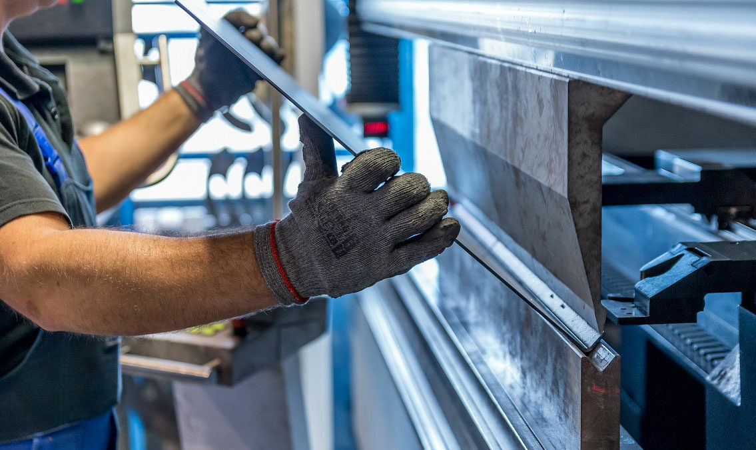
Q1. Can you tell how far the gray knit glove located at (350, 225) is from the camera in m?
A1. 0.976

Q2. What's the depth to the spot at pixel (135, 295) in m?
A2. 1.018

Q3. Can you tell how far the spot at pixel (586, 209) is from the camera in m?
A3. 1.046

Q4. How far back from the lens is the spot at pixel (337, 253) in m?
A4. 0.981

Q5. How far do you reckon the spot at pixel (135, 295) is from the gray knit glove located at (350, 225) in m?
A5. 0.229

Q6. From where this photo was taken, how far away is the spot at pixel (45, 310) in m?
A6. 1.034

